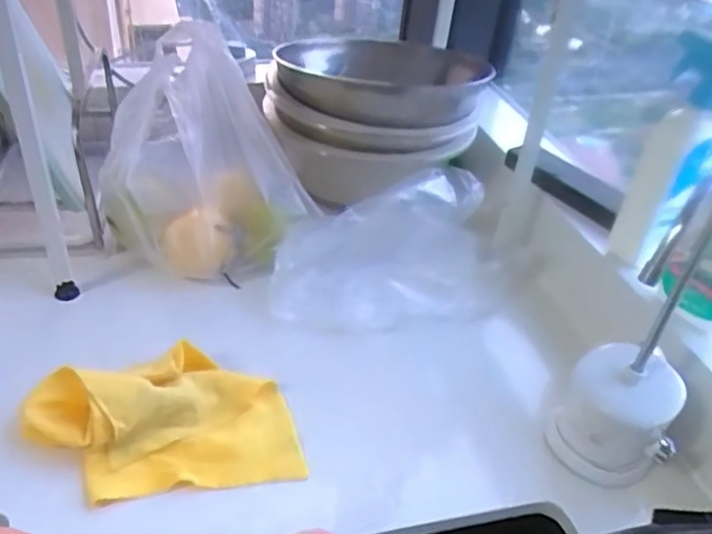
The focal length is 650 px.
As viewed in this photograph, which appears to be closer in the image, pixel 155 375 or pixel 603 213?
pixel 155 375

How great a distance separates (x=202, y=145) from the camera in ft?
2.53

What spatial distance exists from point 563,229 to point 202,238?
1.483ft

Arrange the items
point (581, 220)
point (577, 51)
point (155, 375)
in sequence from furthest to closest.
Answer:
1. point (581, 220)
2. point (577, 51)
3. point (155, 375)

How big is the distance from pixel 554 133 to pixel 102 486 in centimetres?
63.2

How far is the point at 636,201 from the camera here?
71.3cm

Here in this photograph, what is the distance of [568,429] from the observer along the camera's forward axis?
644mm

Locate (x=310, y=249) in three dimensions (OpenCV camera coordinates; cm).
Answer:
(-5.5, -2.1, 78.1)

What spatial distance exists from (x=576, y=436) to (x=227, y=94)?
1.766ft

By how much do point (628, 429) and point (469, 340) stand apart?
230 mm

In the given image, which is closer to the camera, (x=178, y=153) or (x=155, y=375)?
(x=155, y=375)

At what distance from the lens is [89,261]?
81.6cm

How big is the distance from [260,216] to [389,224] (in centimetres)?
16.1

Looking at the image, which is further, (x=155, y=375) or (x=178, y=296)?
(x=178, y=296)

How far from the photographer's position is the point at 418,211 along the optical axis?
823 mm

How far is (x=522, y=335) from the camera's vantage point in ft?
2.68

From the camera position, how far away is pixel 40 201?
756mm

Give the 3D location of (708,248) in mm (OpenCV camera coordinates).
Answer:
(328, -17, 624)

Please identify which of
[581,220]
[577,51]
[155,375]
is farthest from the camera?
[581,220]

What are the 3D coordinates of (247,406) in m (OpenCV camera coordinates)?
(-0.108, 0.139, 0.643)

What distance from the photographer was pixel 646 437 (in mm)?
594

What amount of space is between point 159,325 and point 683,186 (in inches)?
23.72

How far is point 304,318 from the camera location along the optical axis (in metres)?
0.75
